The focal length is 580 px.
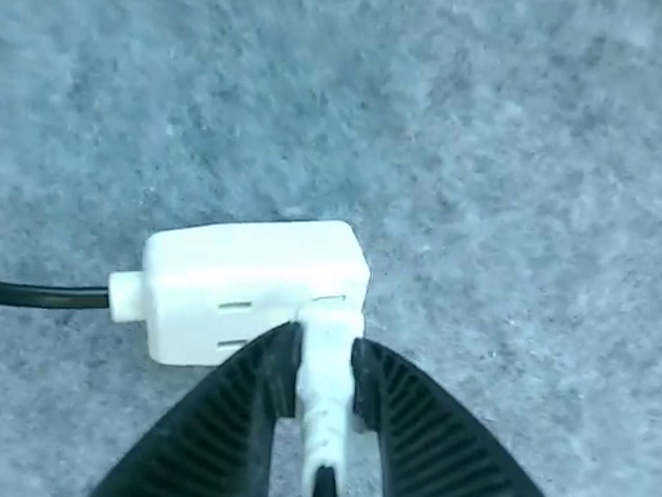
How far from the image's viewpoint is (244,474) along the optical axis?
0.091 metres

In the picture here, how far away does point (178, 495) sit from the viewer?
0.084 meters

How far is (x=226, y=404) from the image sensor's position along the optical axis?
0.330ft

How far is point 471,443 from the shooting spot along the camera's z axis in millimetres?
93

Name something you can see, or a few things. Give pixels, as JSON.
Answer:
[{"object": "small white plug", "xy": [324, 382]}, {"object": "white outlet block", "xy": [249, 289]}]

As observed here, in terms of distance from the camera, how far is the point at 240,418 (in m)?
0.099

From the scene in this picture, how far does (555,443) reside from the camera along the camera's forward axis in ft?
0.511

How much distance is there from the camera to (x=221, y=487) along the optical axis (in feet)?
0.286

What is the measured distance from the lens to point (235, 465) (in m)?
0.092

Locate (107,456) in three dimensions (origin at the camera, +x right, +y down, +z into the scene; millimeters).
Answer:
(-61, 57, 165)
